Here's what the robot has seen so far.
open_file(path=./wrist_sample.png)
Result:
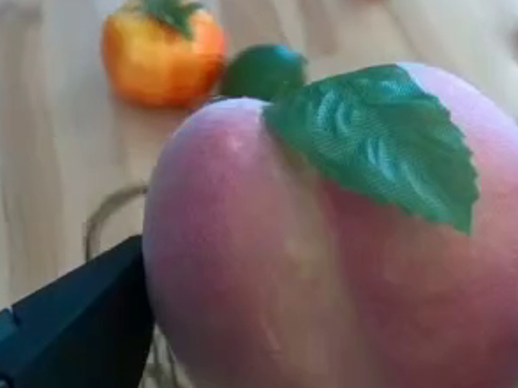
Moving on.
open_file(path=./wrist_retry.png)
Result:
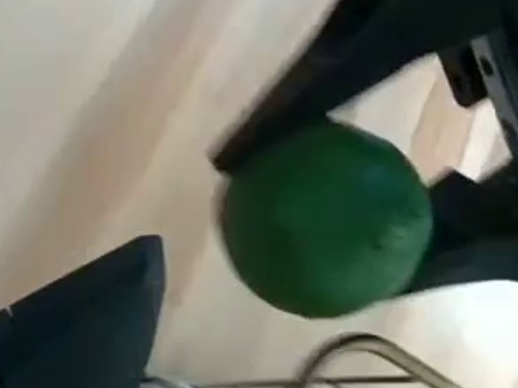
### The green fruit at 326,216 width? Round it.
0.05 m

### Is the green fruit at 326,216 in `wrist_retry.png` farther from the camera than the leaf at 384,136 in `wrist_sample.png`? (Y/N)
Y

